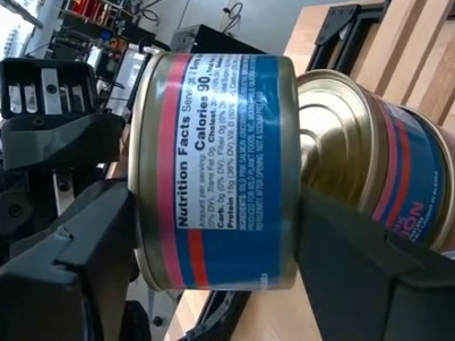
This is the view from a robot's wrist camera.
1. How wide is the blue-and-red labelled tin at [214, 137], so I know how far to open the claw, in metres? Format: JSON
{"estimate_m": 0.043}
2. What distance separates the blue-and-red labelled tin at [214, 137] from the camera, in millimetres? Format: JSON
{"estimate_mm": 95}
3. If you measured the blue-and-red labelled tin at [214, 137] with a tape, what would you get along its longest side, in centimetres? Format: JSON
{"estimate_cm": 6.6}
